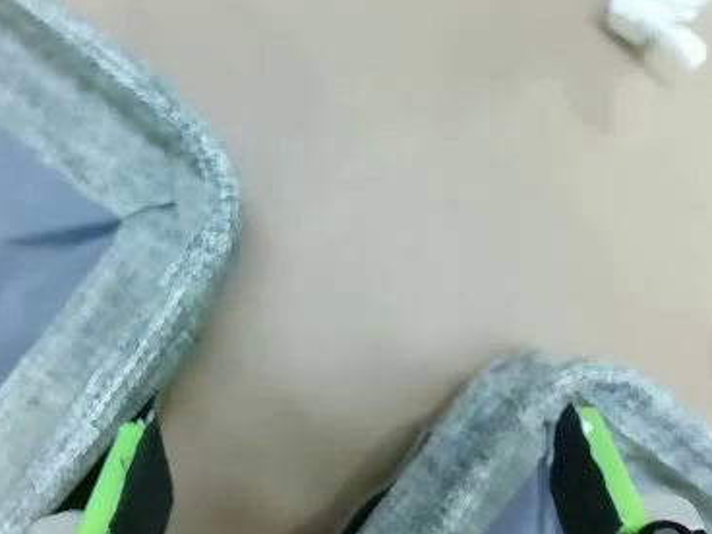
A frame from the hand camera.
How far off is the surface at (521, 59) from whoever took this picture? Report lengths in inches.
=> 10.8 in
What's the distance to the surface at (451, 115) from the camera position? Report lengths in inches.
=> 10.5 in
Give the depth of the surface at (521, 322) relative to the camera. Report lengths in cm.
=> 26.4 cm
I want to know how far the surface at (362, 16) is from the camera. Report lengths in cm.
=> 26.5 cm
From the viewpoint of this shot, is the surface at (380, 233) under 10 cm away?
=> No
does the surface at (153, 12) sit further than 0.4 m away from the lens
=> No
